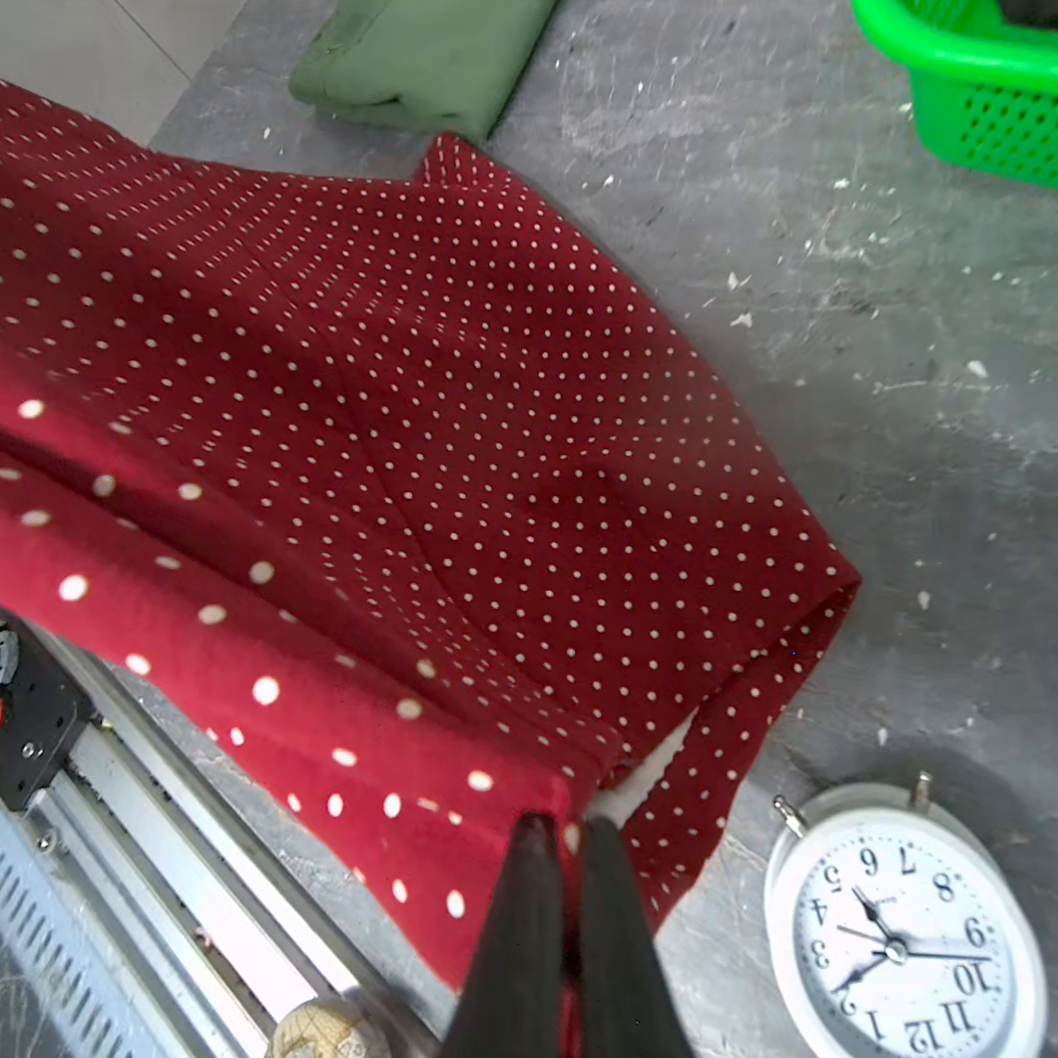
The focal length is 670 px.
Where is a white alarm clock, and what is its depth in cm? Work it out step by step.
Position in the image: (908, 969)
Edge pixels: (770, 945), (1022, 912)
Apparent size = sqrt((1022 - 770)^2 + (945 - 912)^2) = 254 px
Actual size: about 7.9 cm
Depth = focal length * actual size / apparent size = 670 * 7.9 / 254 = 20.8 cm
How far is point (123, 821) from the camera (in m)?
0.391
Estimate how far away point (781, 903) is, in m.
0.230
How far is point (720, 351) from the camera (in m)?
0.359
